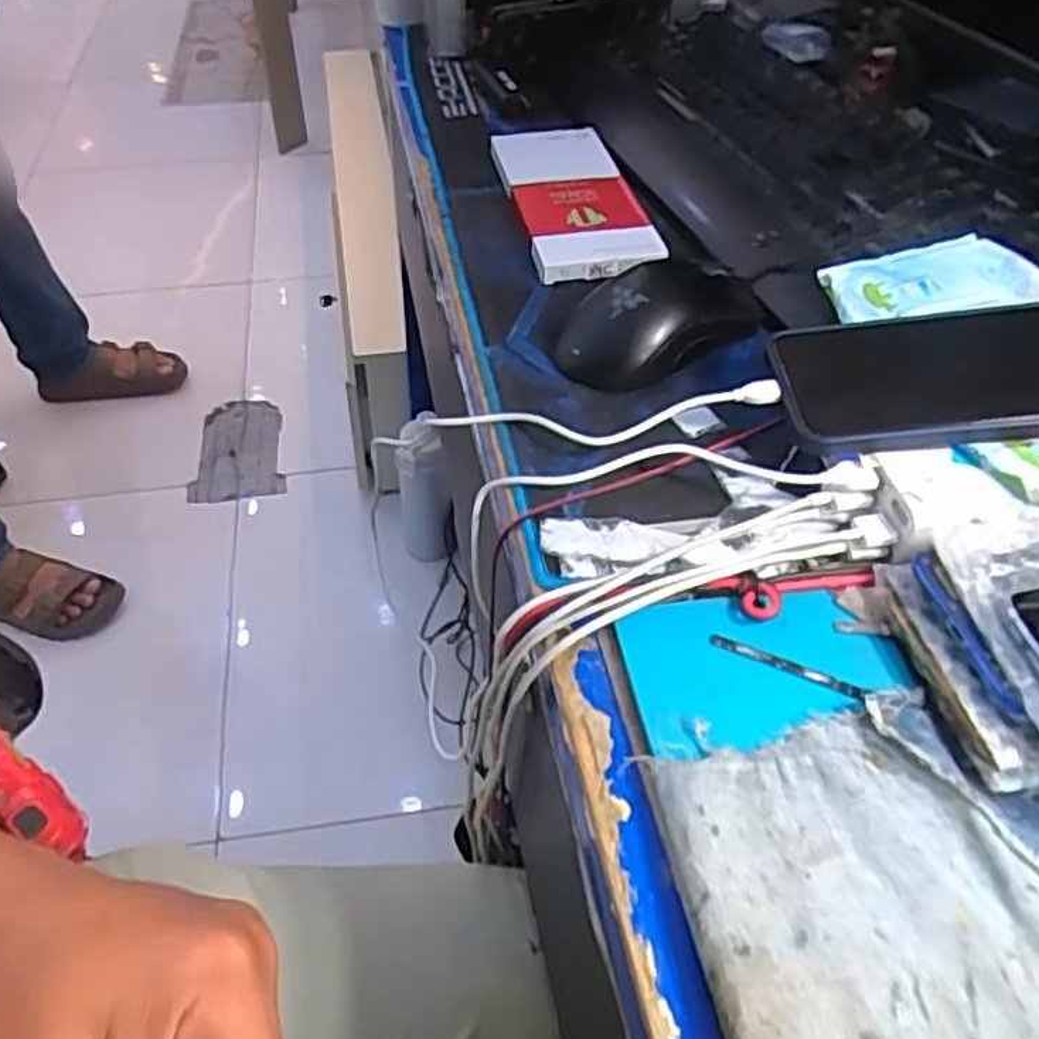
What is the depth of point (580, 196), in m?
0.590
